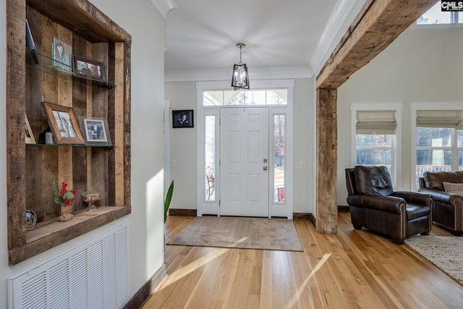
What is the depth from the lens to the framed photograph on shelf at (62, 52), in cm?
143.8
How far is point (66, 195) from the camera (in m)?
1.409
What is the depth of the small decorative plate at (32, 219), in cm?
125.8
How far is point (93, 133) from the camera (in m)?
1.646
